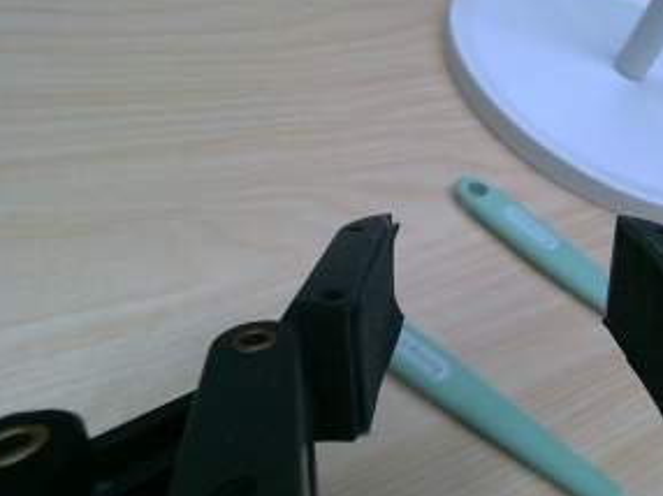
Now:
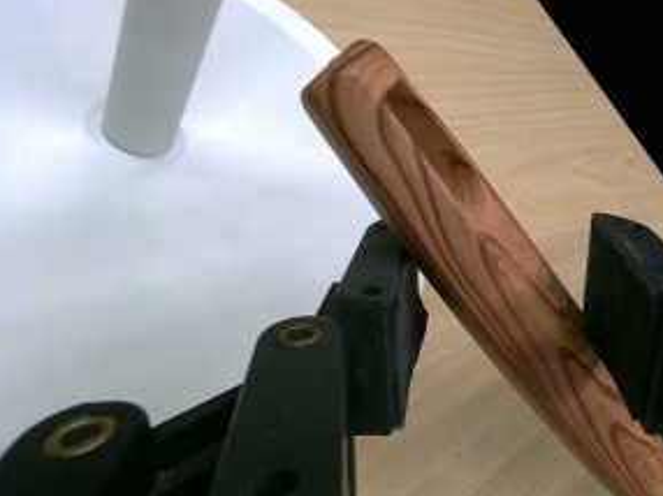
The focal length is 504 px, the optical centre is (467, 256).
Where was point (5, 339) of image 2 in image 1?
[627, 147]
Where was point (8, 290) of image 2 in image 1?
[619, 130]
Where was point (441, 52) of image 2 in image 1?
out of view
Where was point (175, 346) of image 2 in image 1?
out of view
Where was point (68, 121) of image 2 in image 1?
[604, 65]
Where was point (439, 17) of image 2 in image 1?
out of view
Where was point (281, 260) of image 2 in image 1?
out of view
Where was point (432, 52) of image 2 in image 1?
out of view
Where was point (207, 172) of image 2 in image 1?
out of view
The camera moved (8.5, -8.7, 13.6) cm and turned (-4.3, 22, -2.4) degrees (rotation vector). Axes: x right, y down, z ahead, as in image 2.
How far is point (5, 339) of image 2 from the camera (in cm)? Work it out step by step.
Match in image 1: (627, 147)
Lens distortion: small
Corrected for the turn = (627, 147) rotated by (4.3, -22, 2.4) degrees = (434, 115)
Parallax in x = 434 - 5 = 429 px
Pixels from centre = 434 - 467 = -33 px
Depth = (focal length * move right - pixels from centre * move ahead) / parallax = (504 * 8.5 - (-33) * 13.6) / 429 = (4284 - (-448.8)) / 429 = 4732.8 / 429 = 11.0 cm
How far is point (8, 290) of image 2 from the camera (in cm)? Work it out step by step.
Match in image 1: (619, 130)
Lens distortion: small
Corrected for the turn = (619, 130) rotated by (4.3, -22, 2.4) degrees = (428, 97)
Parallax in x = 428 - 8 = 420 px
Pixels from centre = 428 - 467 = -39 px
Depth = (focal length * move right - pixels from centre * move ahead) / parallax = (504 * 8.5 - (-39) * 13.6) / 420 = (4284 - (-530.4)) / 420 = 4814.4 / 420 = 11.5 cm
